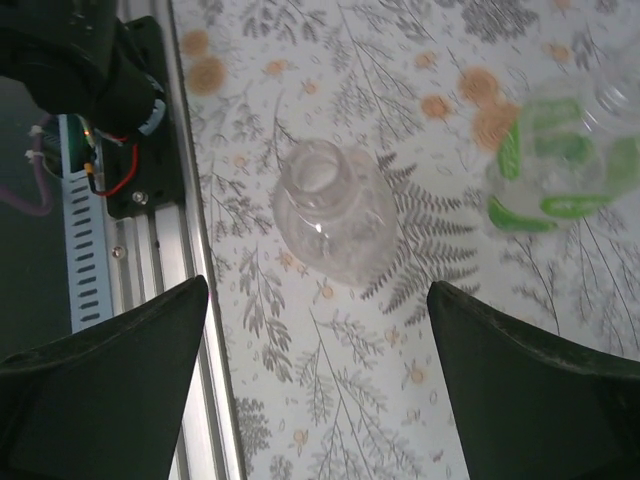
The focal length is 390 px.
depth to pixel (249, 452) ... 29 cm.
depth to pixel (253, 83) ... 36 cm.
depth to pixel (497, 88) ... 31 cm.
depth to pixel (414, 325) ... 29 cm.
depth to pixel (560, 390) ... 7 cm.
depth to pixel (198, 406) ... 30 cm.
